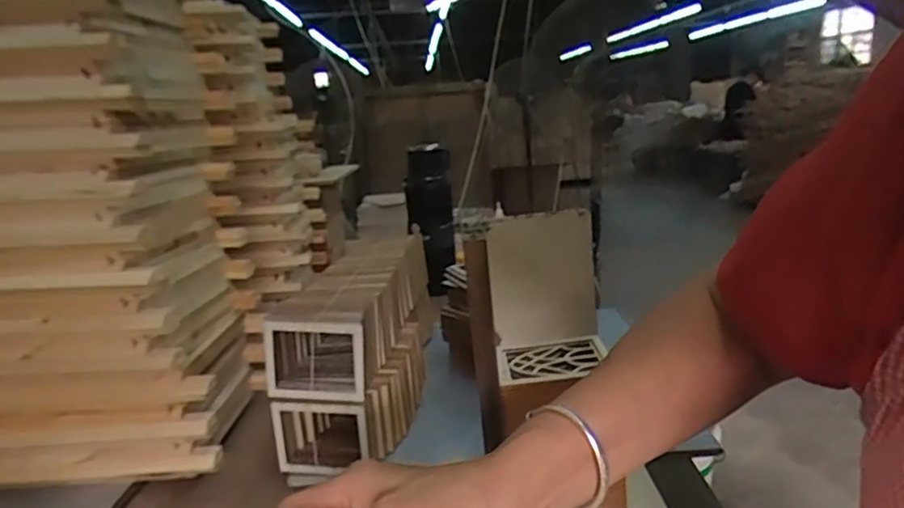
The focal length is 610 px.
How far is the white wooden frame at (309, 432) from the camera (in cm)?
56.4
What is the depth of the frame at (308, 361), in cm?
55.1
